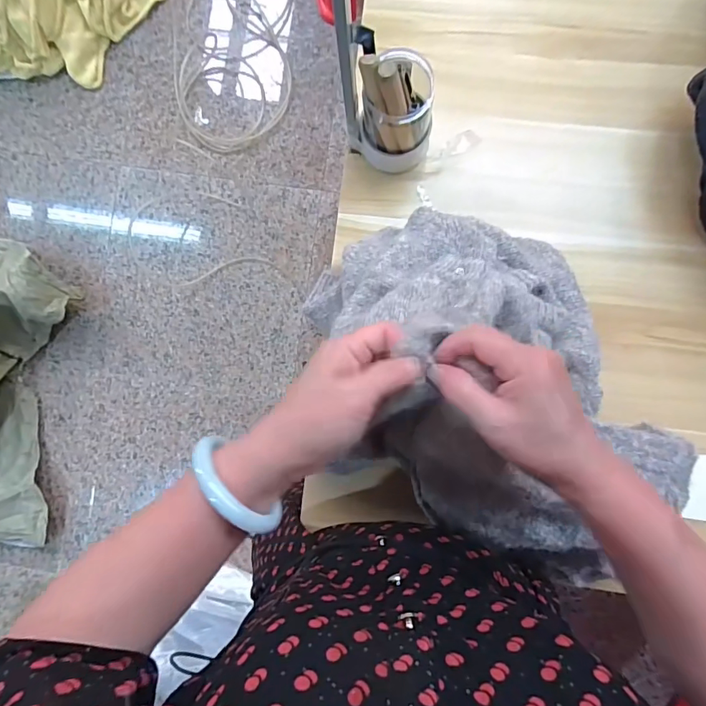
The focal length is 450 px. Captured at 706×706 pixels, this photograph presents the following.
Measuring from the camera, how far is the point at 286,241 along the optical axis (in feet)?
4.190

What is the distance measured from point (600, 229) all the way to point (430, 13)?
0.339 m

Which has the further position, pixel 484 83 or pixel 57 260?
pixel 57 260

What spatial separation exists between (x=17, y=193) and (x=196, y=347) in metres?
0.711

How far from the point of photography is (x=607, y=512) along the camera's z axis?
253mm

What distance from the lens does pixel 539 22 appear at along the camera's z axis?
1.781 ft

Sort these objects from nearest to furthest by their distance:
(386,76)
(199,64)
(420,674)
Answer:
(420,674) < (386,76) < (199,64)

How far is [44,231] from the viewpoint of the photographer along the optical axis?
1.339 meters

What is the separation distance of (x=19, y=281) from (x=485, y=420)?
4.210 feet

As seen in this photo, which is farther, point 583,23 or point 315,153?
point 315,153

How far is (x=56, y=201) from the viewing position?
1.334m

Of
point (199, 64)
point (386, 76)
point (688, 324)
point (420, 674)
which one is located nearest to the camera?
point (420, 674)

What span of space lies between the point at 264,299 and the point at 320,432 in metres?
1.086

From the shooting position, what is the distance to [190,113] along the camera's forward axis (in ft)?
4.226

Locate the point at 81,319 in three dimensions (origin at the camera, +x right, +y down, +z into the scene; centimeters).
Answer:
(-79.2, -9.7, 132.1)

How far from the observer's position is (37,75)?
130.4 centimetres

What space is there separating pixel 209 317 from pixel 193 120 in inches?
22.16

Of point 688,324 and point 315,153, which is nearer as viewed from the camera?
point 688,324

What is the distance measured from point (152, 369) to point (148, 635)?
3.747 feet

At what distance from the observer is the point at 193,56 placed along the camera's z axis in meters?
1.273

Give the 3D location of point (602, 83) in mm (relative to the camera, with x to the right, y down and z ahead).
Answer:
(297, -321, 540)

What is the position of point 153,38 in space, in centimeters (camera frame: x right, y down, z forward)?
(-57.2, -90.3, 130.0)

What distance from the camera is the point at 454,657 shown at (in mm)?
230
